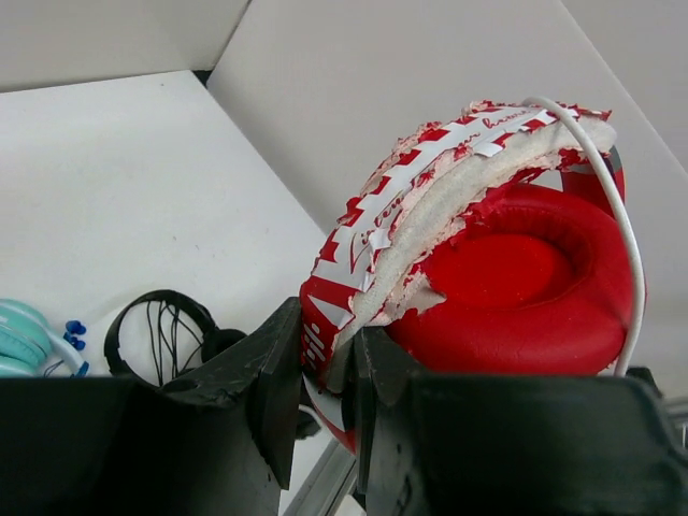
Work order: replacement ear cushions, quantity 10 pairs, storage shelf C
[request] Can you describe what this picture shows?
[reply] A dark gripper holds a pair of red and white headphones with a torn headband, with black headphones and a teal item on a white surface behind.
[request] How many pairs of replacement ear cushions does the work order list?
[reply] 10 pairs
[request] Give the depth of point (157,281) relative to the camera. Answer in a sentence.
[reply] The depth is 60.5cm.
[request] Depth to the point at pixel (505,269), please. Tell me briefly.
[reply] 12.7cm from the camera.
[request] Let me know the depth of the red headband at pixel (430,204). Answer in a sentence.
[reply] It's roughly 10.7cm from the lens.
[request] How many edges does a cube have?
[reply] 12 edges
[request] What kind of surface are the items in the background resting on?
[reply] A plain white surface
